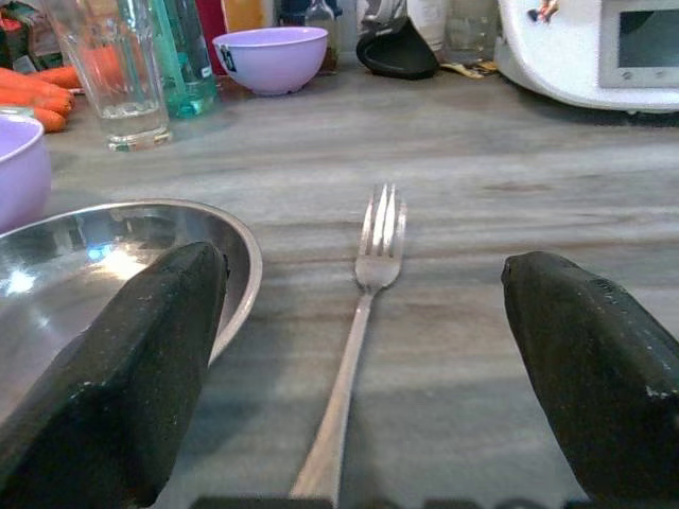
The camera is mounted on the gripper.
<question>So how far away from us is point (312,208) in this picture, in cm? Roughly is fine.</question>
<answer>28 cm</answer>
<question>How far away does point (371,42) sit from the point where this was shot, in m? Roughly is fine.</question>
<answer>0.57 m</answer>
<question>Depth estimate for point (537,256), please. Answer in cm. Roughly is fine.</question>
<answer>9 cm</answer>
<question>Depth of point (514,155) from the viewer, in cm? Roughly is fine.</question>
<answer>34 cm</answer>
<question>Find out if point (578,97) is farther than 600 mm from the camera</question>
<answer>No</answer>
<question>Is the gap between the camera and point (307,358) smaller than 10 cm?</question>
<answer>No</answer>
